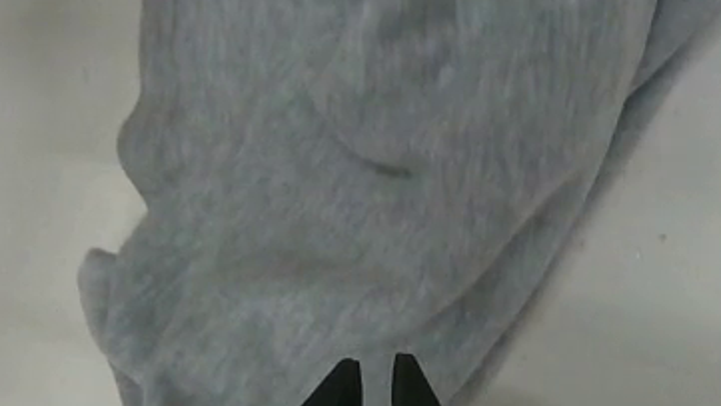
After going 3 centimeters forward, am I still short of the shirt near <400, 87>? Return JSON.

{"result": true}

